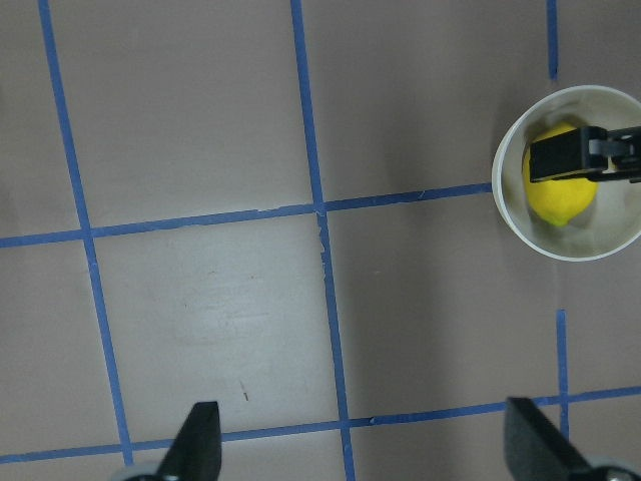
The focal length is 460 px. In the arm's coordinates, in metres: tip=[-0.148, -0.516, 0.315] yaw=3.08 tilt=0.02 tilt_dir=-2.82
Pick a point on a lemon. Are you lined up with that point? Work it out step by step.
Lemon: at (557, 200)
Going straight down, the gripper lands at: (332, 264)
Error right in the image ≈ 0.202 m
Error up in the image ≈ 0.062 m
Image right, in the arm's axes = (cos(yaw), sin(yaw)) = (cos(3.08), sin(3.08)) = (-0.998, 0.062)
Image up, in the arm's axes = (-sin(yaw), cos(yaw)) = (-0.062, -0.998)
Move = error right × image right + error up × image up = 0.202 × (-0.998, 0.062) + 0.062 × (-0.062, -0.998) = (-0.205, -0.049) m
Goal = tip + move = (-0.148, -0.516) + (-0.205, -0.049) = (-0.353, -0.565) m
Length of the move = √((-0.205)² + (-0.049)²) = 0.211 m
Lined up (within 0.02 m)? 0.211 ≥ 0.02, so no
